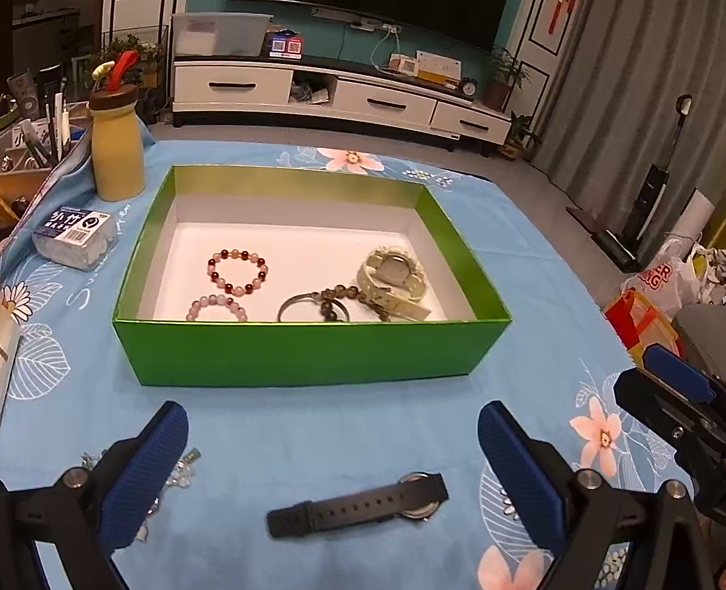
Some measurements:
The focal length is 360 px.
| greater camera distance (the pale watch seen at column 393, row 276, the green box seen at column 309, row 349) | the pale watch |
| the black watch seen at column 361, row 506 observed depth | 0.181 m |
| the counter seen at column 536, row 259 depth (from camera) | 0.499 m |
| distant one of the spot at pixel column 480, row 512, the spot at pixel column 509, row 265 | the spot at pixel column 509, row 265 |
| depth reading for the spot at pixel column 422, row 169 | 0.617 m |
